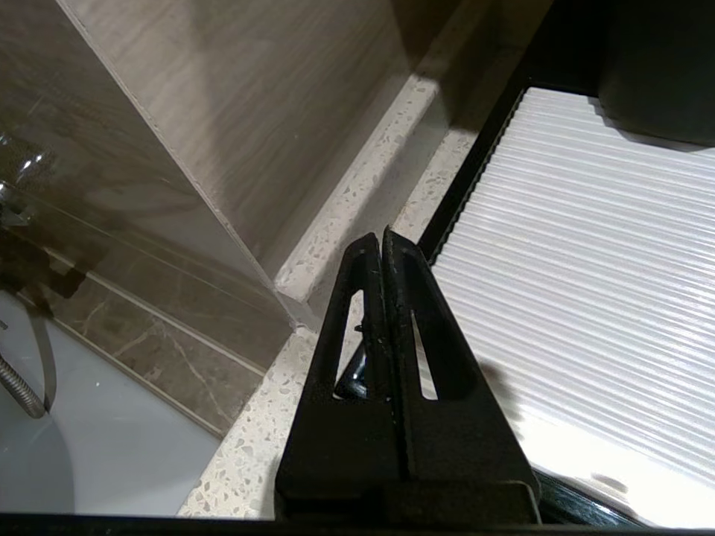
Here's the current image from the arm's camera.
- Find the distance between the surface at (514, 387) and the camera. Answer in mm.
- The surface at (514, 387) is at a depth of 144 millimetres.
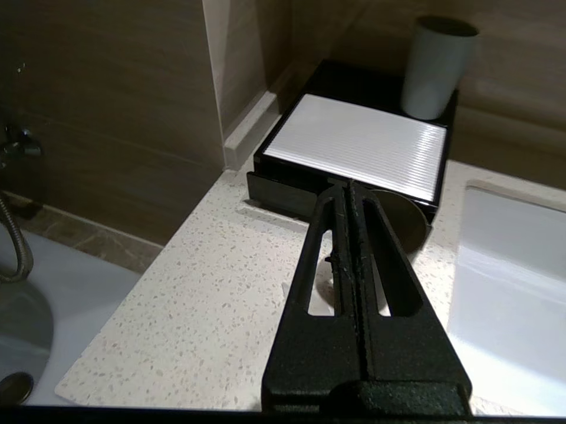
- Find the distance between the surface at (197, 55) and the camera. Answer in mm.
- The surface at (197, 55) is at a depth of 398 millimetres.
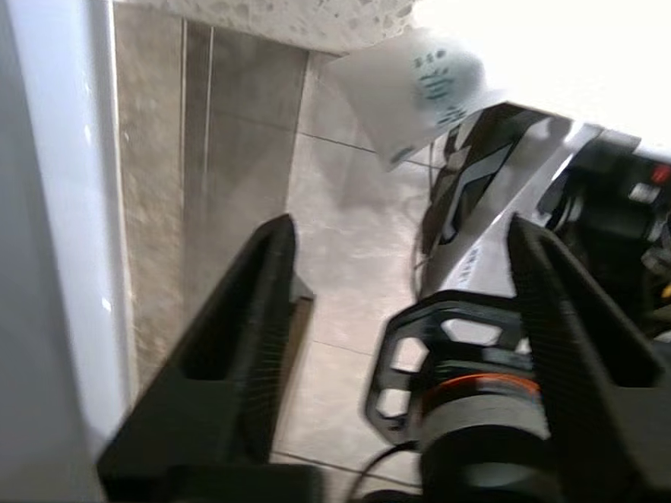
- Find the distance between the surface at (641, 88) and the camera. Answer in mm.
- The surface at (641, 88) is at a depth of 142 millimetres.
